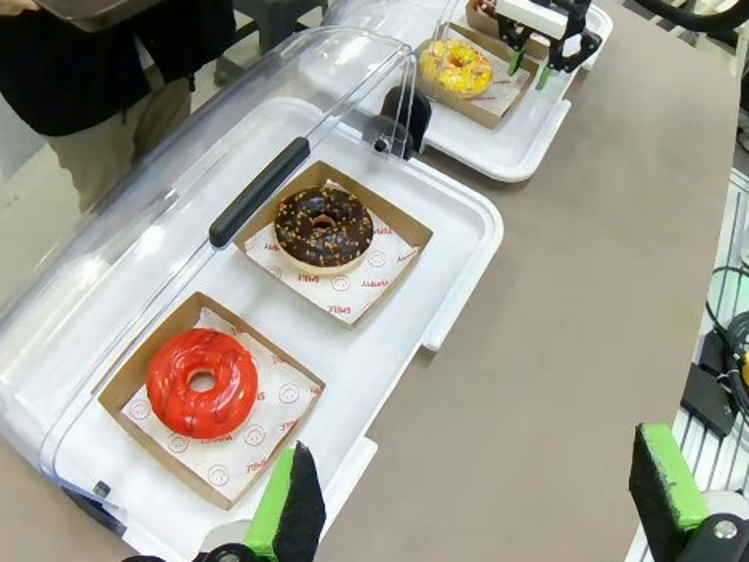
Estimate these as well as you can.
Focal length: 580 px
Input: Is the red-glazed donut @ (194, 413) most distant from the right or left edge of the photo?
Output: right
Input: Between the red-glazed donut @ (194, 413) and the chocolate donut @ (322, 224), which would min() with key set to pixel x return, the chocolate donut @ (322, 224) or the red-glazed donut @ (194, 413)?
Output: the red-glazed donut
